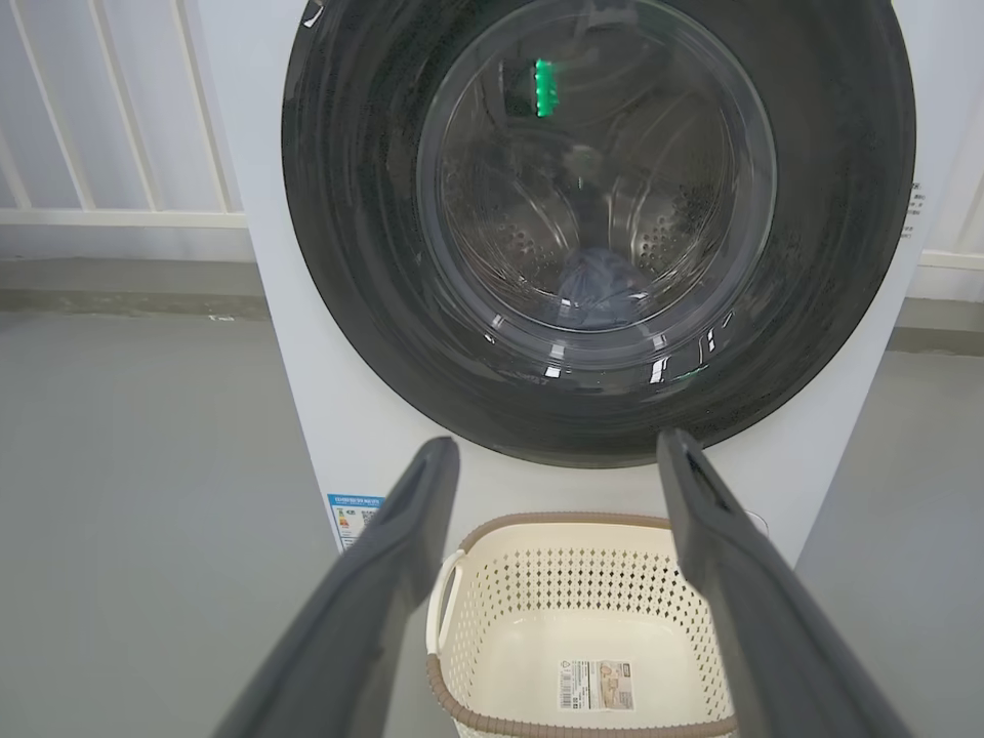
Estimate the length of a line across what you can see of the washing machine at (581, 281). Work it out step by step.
Actual size ≈ 57.8 cm
Edges: (263, 281), (908, 281)
Apparent size = 908 - 263 = 645 px
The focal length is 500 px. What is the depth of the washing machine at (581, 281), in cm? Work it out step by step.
Depth = focal length × actual size / apparent size = 500 × 57.8 / 645 = 44.8 cm
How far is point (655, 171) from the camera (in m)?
0.427
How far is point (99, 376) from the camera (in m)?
0.977
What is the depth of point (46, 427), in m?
0.838
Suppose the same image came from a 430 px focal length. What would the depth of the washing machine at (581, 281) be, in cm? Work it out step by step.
Depth = focal length × actual size / apparent size = 430 × 57.8 / 645 = 38.5 cm
